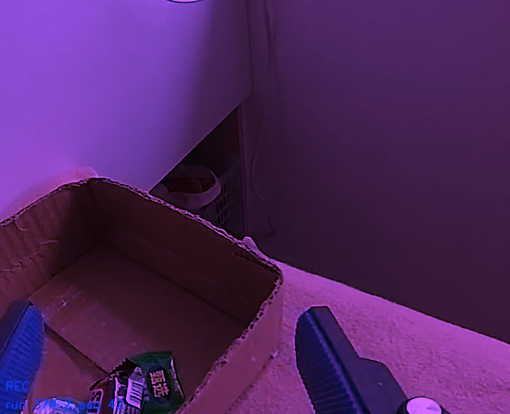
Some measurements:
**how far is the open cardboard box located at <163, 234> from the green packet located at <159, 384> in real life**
About 98 millimetres

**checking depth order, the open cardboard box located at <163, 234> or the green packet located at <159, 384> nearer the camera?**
The green packet

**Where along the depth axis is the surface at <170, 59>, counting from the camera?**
About 566 millimetres

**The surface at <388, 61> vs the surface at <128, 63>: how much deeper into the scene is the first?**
About 138 millimetres

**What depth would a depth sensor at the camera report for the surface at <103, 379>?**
About 237 millimetres

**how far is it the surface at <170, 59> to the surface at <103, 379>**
About 428 millimetres

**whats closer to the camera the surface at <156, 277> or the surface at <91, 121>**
The surface at <156, 277>

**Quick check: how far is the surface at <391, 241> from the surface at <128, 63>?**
About 536 millimetres

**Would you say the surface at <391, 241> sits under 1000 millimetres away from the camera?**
Yes

